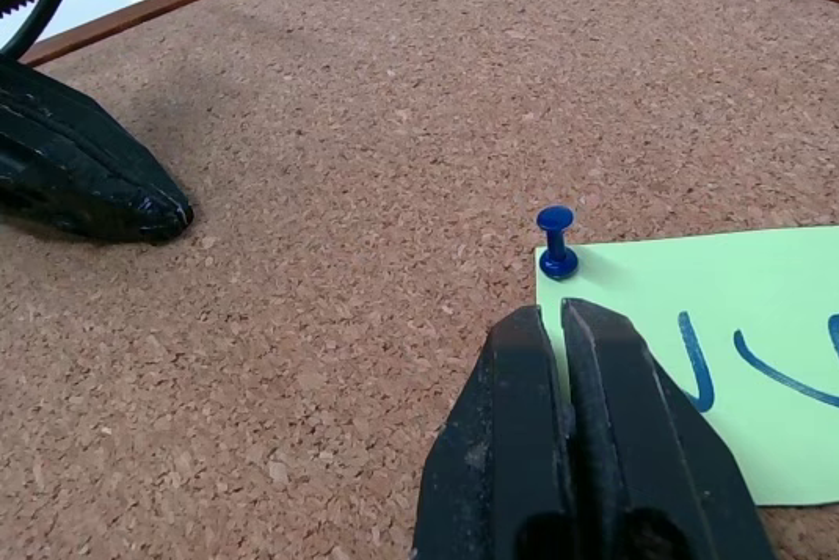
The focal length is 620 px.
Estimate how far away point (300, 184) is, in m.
0.156
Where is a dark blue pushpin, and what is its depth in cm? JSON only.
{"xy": [557, 240], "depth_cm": 11.5}
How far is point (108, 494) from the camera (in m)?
0.104
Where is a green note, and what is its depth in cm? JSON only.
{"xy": [784, 361], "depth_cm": 10.2}
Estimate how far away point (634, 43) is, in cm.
17.9
